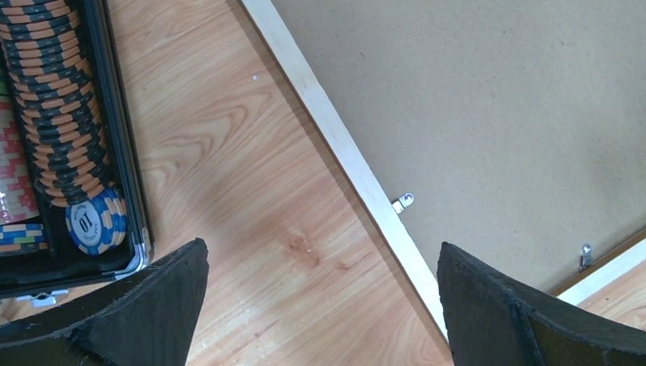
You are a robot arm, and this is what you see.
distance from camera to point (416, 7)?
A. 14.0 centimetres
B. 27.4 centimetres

B

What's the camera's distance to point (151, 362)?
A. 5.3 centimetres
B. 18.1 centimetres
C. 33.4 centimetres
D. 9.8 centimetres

D

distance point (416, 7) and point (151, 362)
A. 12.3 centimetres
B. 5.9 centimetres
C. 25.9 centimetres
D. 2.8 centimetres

C

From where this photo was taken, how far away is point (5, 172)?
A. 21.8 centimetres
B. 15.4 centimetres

A

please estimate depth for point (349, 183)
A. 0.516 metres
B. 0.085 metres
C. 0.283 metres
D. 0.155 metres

C

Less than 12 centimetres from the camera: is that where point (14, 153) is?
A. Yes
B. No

B

